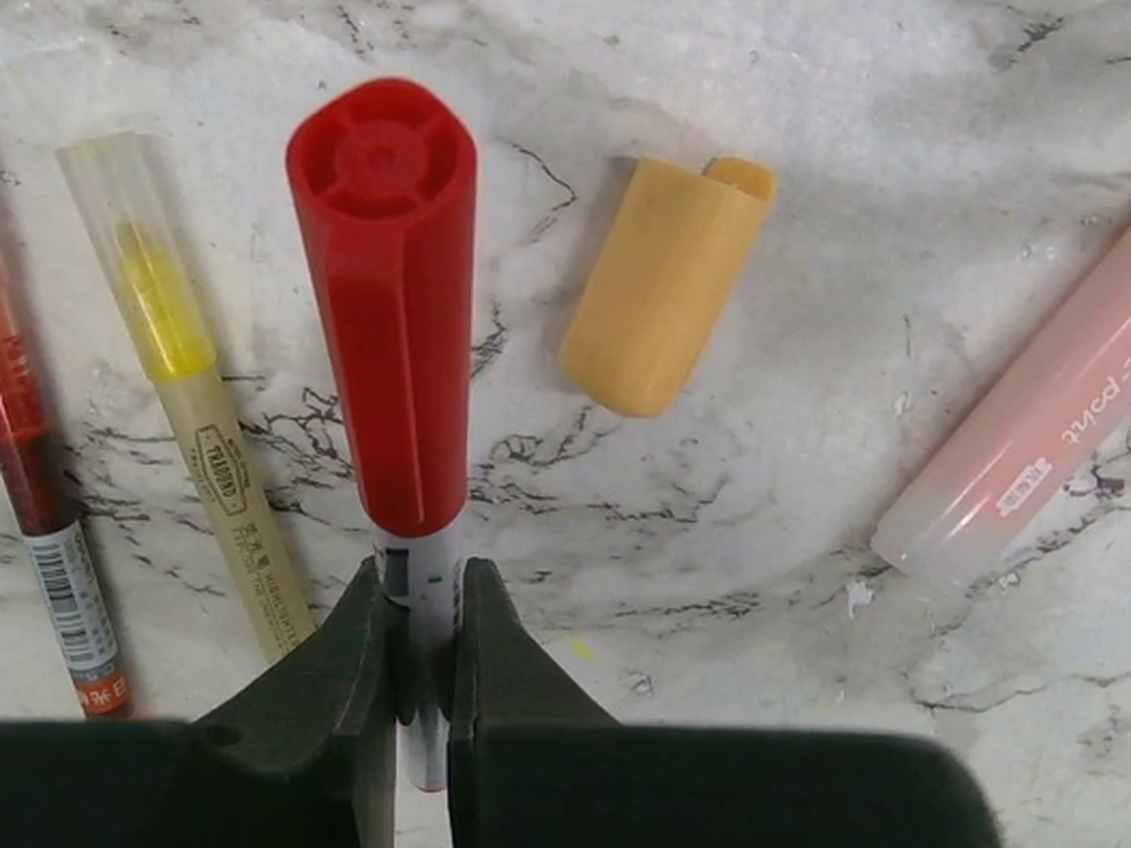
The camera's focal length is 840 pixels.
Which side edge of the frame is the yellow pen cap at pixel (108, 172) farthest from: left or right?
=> Right.
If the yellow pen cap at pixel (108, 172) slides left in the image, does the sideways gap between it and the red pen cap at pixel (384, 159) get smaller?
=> No.
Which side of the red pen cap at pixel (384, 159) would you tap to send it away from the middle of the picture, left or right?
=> Right.
